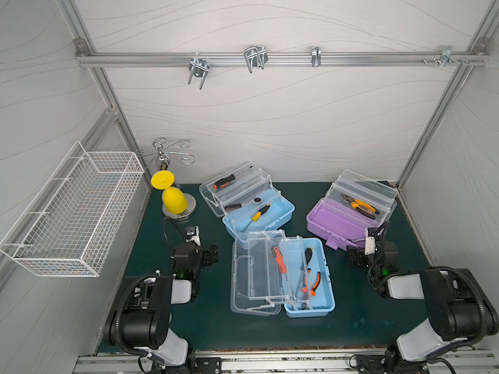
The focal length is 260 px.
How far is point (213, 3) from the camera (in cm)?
73.4
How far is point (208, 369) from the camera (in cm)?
74.5
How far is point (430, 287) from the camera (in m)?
0.512
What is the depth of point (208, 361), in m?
0.760
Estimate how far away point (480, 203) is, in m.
0.823
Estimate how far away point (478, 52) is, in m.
0.798
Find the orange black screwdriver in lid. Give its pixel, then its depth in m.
(223, 183), 1.035 m
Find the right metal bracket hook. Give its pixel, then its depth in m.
(447, 56), 0.785 m
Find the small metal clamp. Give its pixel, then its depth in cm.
(316, 59), 79.7 cm
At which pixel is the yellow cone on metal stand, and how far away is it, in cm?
(177, 205), 97.1 cm
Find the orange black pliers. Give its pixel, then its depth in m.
(363, 208), 1.058 m
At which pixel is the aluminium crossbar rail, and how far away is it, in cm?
(83, 58), 77.8 cm
